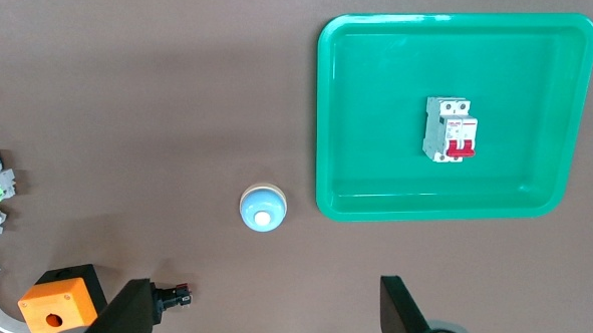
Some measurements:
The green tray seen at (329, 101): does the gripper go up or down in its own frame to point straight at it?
Up.

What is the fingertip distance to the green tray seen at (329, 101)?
Approximately 32.9 cm.

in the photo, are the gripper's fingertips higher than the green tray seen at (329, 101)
No.

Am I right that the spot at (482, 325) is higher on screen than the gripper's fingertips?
No.

